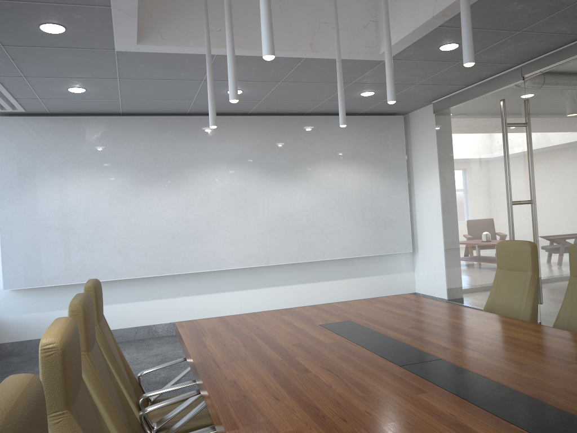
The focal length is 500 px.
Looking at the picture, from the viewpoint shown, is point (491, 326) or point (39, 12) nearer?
point (491, 326)

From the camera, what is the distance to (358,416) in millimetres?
2059

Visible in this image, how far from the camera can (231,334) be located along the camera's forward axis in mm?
3730

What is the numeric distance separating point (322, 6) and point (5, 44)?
3.15 meters

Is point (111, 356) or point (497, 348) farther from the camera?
point (111, 356)

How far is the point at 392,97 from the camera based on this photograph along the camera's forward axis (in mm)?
4120

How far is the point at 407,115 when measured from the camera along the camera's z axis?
9.20 m

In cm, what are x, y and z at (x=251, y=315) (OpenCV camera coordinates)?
(-33, 87, 441)

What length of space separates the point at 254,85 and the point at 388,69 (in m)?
2.80

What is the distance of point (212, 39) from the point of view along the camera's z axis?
5032 millimetres

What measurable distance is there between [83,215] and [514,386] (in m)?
6.60

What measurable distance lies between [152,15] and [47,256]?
410 centimetres

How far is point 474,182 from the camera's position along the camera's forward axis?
7.47 meters

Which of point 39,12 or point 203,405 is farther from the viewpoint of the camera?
point 39,12

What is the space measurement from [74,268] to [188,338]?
4404 mm

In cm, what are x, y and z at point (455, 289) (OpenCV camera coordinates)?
(270, 118, 810)

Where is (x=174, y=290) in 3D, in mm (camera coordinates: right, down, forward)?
(-1814, 1184, 7984)

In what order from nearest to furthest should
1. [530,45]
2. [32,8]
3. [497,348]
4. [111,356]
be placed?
[497,348]
[111,356]
[32,8]
[530,45]

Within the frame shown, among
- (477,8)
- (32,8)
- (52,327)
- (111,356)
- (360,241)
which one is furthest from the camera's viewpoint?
(360,241)

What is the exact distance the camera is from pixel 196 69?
572 centimetres

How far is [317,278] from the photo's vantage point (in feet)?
28.6

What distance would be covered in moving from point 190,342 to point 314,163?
17.7 ft

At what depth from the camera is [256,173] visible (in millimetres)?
8211
